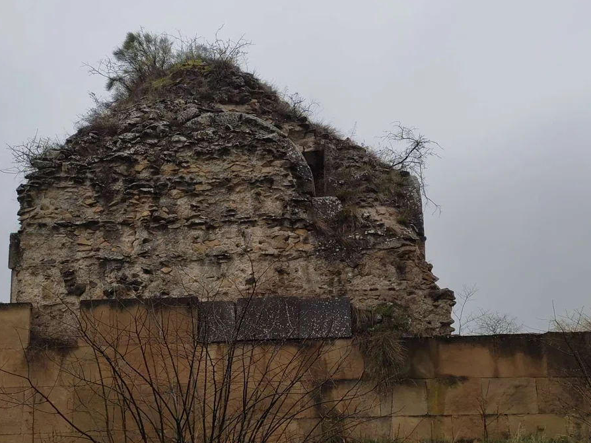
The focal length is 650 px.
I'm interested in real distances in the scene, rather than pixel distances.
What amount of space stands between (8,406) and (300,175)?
445cm

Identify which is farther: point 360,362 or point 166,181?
point 166,181

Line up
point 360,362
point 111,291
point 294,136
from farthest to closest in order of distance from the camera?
point 294,136 > point 111,291 > point 360,362

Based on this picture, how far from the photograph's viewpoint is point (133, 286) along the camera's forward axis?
8.32 metres

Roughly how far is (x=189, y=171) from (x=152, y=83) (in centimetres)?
223

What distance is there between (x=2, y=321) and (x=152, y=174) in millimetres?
3080

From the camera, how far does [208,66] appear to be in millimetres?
10387

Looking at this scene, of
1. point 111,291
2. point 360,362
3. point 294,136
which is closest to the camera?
point 360,362

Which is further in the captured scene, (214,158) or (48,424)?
(214,158)

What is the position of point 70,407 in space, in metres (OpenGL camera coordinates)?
(-2.09, -1.73, -6.14)

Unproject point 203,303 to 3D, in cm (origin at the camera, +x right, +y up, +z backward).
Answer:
(-86, -77, -615)

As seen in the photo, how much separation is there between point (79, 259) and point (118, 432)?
10.1 ft

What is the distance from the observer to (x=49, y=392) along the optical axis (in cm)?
620

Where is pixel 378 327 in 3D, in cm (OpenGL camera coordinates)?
(92, -117, -720)

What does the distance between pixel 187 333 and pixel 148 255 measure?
130 inches

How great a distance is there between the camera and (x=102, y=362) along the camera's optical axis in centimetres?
604

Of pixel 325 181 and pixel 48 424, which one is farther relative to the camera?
pixel 325 181

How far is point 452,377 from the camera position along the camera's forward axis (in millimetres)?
6018

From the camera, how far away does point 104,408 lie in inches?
239

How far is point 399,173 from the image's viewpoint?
9.43 m

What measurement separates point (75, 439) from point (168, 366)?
4.04 ft

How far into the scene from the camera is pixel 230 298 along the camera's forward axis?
814 centimetres

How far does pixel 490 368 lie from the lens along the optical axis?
6002mm
